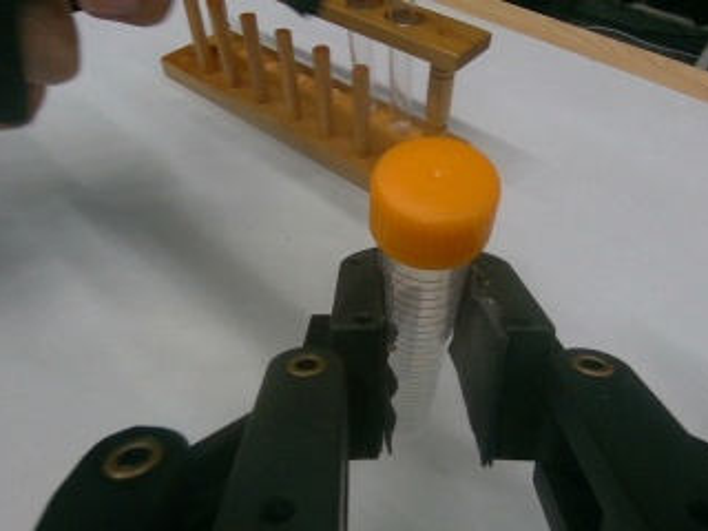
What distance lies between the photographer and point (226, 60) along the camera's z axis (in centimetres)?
34.0

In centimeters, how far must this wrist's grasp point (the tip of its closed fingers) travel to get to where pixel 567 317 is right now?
16.0

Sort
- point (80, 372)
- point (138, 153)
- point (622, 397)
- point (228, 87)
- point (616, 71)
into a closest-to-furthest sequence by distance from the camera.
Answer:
point (622, 397)
point (80, 372)
point (138, 153)
point (228, 87)
point (616, 71)

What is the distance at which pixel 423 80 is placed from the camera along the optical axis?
382 mm

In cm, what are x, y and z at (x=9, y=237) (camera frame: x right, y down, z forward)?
(-19.3, -1.6, 27.7)

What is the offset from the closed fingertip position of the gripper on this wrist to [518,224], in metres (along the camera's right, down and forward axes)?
(0.084, -0.031, 0.168)

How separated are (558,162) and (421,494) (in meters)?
0.232

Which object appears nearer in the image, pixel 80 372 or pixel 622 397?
pixel 622 397

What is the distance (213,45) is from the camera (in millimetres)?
366

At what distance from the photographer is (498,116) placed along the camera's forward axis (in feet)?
1.150

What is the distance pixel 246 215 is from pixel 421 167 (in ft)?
0.768

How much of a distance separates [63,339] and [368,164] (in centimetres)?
18.7

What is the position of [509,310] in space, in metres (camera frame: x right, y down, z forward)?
(0.025, 0.007, 0.077)

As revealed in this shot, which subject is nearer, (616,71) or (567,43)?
(616,71)

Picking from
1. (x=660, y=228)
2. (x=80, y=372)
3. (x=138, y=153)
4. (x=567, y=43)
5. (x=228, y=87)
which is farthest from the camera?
(x=567, y=43)

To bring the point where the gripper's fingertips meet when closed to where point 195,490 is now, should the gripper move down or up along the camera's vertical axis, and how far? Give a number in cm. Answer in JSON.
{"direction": "down", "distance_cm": 2.2}

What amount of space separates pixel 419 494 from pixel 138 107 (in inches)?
12.81

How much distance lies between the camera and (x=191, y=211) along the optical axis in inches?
11.36

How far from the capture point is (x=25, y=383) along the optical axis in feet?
0.721

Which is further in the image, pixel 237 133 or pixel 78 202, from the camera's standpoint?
pixel 237 133

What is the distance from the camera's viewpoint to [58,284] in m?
0.255

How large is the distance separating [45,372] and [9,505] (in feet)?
0.185

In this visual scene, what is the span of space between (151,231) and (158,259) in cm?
2.4

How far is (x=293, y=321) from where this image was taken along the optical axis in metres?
0.239

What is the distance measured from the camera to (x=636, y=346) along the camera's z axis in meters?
0.228

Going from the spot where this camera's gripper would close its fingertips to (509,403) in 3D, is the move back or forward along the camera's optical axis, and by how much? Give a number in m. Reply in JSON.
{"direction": "back", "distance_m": 0.034}

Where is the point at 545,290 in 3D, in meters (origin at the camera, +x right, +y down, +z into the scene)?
(0.101, 0.013, 0.249)
